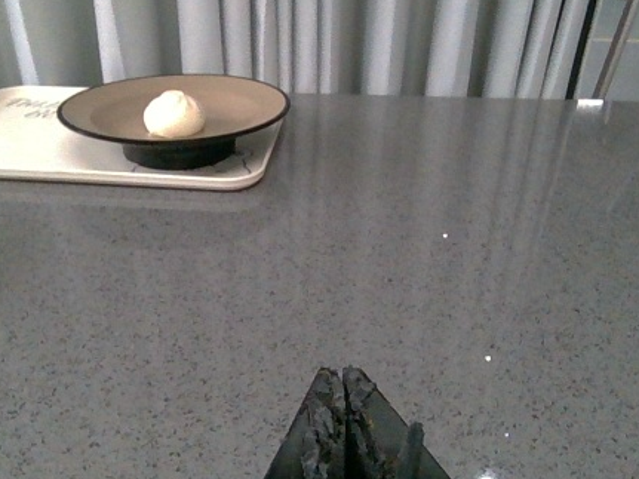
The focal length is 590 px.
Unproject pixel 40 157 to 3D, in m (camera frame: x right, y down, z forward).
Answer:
(-0.279, -0.082, 0.573)

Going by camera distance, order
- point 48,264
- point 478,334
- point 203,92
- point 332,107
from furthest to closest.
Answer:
point 332,107 → point 203,92 → point 48,264 → point 478,334

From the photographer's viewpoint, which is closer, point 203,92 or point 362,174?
point 362,174

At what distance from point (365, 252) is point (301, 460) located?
36.5 cm

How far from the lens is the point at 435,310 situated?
376 mm

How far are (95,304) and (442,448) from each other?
22.6 cm

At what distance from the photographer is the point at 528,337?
355mm

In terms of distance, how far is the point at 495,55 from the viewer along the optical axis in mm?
800

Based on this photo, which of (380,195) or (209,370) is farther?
(380,195)

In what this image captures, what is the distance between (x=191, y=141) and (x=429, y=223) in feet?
0.679

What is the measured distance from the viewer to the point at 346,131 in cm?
68.5

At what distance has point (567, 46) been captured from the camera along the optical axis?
78.2 cm

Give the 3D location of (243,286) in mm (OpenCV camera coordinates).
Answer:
(-51, 32, 391)

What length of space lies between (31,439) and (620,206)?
1.580 feet

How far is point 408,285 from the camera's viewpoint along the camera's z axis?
15.74 inches

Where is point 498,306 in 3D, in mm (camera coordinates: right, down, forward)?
(113, 43, 382)

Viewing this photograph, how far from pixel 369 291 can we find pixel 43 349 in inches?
8.04

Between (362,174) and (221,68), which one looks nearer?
(362,174)

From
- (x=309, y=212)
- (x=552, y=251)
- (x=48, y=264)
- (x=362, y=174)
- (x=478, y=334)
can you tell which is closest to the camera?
(x=478, y=334)

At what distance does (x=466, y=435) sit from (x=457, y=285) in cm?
13.5

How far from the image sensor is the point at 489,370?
12.90 inches

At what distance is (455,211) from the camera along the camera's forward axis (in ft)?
1.659

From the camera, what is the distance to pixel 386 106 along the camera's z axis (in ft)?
2.555
